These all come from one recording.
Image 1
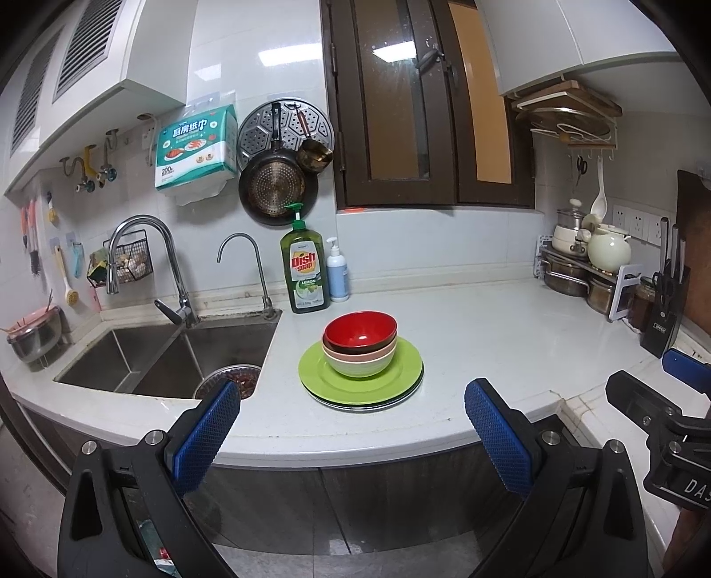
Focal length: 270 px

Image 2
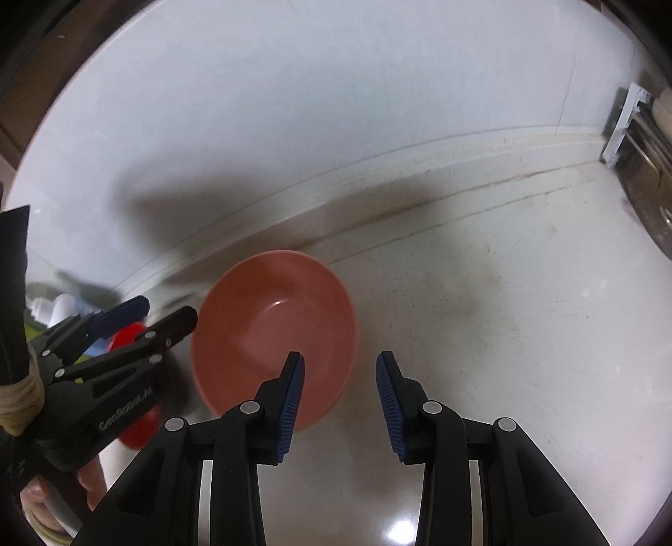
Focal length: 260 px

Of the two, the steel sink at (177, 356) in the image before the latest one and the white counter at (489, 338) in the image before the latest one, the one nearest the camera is the white counter.
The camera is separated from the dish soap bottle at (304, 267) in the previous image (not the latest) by 65.1 centimeters.
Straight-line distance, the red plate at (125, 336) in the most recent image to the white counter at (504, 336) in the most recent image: 32.2 centimeters.
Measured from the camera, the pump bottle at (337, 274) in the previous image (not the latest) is 71.3 centimeters away.
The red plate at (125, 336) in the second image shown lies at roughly 18.2 centimeters from the camera.
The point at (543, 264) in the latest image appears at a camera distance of 16.6 centimeters.
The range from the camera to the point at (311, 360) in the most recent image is 17.8 centimeters.
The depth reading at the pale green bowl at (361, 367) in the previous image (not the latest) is 39.2 centimeters.
